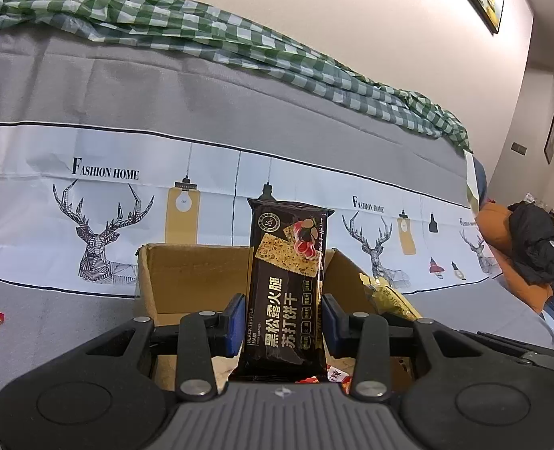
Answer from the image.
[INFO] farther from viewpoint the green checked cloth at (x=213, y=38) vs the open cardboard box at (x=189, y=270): The green checked cloth
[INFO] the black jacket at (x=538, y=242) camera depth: 884 mm
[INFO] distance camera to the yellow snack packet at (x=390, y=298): 199 mm
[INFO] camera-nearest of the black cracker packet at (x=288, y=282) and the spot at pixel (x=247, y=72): The black cracker packet at (x=288, y=282)
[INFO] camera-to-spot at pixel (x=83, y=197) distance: 440 mm
